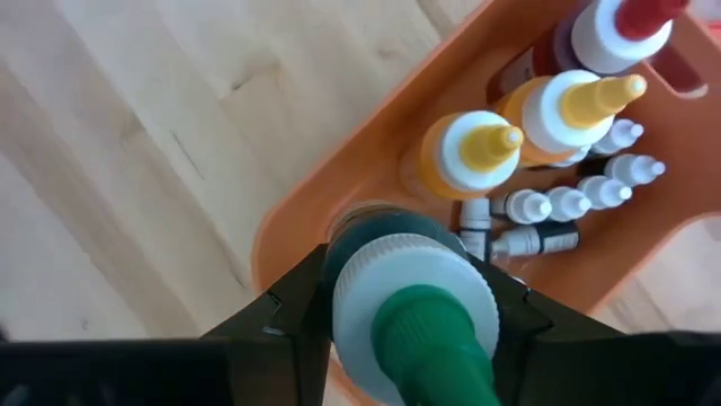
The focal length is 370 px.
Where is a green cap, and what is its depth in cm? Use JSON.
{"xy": [432, 356], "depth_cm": 5.2}
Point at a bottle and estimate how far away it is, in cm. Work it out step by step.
Position in the image: (462, 159)
Opposite edges: (458, 198), (465, 113)
Size in pixels = √((465 - 458)² + (198 - 113)²) = 85 px
Real size ≈ 3.0 cm
Distance = focal length × real size / size in pixels = 370 × 3.0 / 85 = 13.1 cm
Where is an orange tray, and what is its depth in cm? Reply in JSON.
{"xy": [577, 275], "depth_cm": 19.7}
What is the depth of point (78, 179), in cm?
21.9
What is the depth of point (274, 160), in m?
0.220
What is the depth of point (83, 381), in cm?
3.6
